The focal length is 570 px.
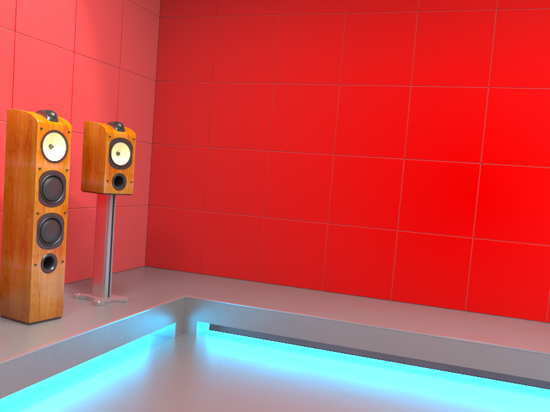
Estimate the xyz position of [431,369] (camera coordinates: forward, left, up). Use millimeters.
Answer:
(3357, -917, -963)

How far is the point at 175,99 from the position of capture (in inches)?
179

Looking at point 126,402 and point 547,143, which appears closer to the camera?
point 126,402

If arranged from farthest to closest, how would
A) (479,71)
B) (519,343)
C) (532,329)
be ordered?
(479,71), (532,329), (519,343)

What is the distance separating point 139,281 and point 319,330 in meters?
1.41

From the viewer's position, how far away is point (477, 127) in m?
3.84

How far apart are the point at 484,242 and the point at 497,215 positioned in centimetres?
20

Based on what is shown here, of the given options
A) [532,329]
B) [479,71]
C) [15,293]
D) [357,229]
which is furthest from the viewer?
[357,229]

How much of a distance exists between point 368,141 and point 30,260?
237 centimetres

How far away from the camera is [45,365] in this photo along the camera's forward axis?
248 centimetres

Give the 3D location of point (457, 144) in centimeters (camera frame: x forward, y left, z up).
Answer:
(388, -122, 41)

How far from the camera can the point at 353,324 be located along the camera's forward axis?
10.9 feet

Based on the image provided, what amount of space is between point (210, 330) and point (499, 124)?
2.34 m

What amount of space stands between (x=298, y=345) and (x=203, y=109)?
77.8 inches

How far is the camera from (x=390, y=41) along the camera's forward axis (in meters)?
4.01

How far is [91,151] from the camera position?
3306 millimetres

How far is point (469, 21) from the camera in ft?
12.6

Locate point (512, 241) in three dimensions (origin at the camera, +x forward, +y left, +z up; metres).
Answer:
(3.78, -1.56, -0.23)

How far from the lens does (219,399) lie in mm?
2666

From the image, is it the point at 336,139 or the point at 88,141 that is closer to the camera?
the point at 88,141

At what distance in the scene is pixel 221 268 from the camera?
14.6ft

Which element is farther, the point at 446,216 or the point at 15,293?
the point at 446,216

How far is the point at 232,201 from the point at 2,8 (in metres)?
2.02
